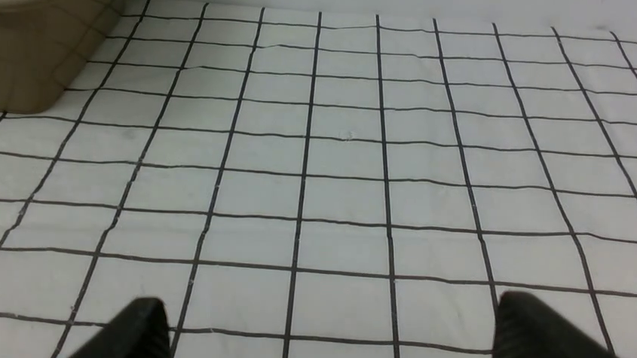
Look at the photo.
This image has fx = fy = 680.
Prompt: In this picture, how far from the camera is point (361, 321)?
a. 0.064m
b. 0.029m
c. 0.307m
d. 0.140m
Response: c

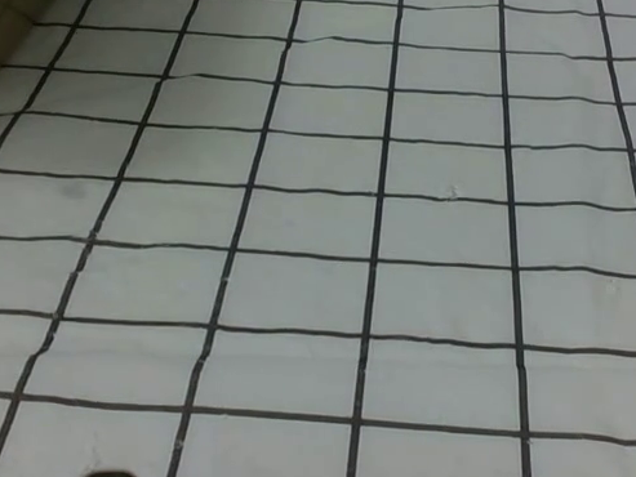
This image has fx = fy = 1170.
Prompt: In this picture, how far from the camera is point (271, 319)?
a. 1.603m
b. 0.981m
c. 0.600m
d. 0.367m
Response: d

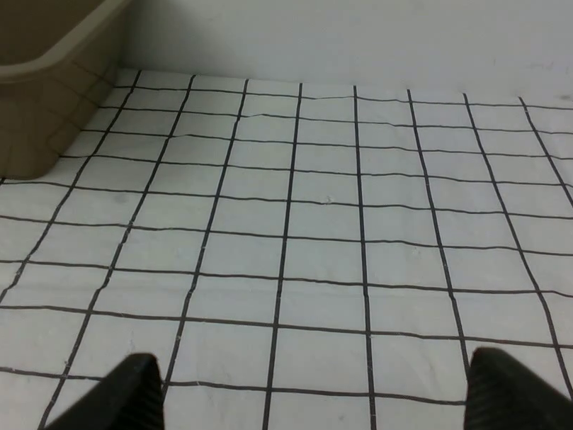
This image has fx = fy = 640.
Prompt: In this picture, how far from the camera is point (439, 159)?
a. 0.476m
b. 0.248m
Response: a

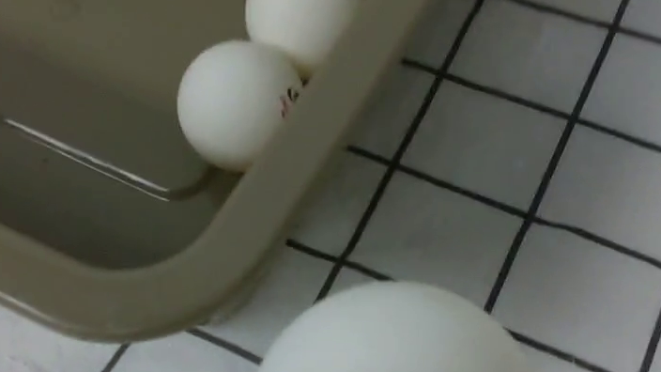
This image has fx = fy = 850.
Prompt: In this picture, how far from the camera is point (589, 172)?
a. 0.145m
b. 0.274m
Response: b

